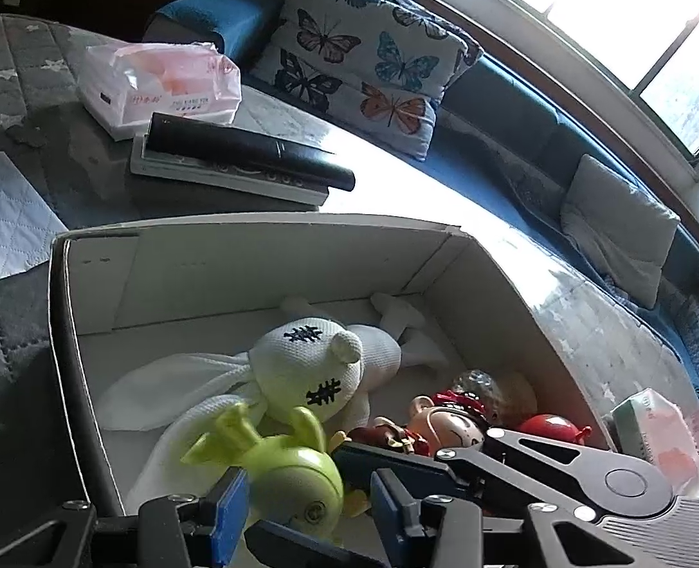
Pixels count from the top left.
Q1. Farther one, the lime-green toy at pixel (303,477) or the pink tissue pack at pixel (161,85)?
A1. The pink tissue pack.

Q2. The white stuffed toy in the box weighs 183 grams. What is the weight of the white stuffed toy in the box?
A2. 183 grams

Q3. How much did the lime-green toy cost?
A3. The photo doesn't show its price, so I can't tell.

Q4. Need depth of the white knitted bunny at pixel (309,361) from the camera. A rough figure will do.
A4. About 0.21 m.

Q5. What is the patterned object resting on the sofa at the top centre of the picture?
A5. It is a cushion printed with butterflies.

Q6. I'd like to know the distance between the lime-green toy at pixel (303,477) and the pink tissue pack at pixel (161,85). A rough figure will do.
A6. About 0.30 m.

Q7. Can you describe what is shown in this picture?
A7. A gripper reaches into an open white box of toys on a table, with a blue sofa and a bright window behind it.

